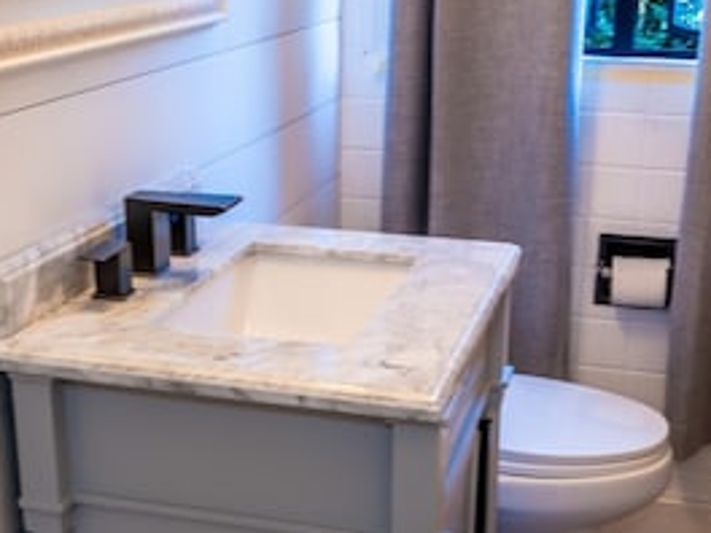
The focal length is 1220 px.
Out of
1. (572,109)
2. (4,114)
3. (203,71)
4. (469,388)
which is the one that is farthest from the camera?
(572,109)

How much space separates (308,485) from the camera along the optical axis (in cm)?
137

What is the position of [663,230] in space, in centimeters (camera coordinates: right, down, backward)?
(65, -8, -259)

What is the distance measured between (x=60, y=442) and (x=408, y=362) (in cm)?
42

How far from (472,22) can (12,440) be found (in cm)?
141

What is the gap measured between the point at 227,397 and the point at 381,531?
0.23 metres

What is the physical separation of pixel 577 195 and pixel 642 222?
0.48ft

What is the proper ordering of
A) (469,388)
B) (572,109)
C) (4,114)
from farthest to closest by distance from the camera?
(572,109) → (469,388) → (4,114)

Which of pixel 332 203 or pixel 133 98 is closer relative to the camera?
pixel 133 98

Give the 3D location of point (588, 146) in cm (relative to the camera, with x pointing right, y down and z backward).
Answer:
(49, -25, -260)

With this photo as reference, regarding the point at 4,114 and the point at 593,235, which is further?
the point at 593,235

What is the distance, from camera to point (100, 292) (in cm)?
156

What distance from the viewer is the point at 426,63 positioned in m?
2.55

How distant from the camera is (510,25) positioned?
247cm

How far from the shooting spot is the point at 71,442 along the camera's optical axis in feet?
4.69

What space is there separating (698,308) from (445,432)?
1.23m

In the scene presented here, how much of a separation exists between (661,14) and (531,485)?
3.57ft

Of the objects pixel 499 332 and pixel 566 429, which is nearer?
pixel 499 332

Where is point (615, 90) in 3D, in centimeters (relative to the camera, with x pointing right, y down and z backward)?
(54, -37, -256)

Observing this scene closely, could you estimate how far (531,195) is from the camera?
8.35ft

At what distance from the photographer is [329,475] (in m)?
1.36

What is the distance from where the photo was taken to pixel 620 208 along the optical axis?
2608mm

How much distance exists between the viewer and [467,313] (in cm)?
154
